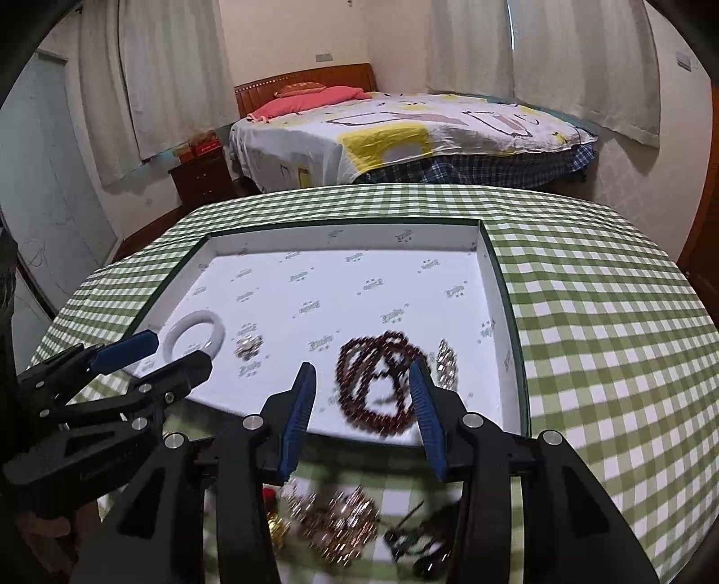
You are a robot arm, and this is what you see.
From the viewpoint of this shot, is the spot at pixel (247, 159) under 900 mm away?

No

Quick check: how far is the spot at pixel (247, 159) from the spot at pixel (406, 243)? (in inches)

62.4 in

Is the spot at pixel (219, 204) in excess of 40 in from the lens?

No

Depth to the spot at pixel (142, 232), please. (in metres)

1.882 m

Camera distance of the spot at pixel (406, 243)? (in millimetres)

281 mm

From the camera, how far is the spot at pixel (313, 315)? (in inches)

9.2 in

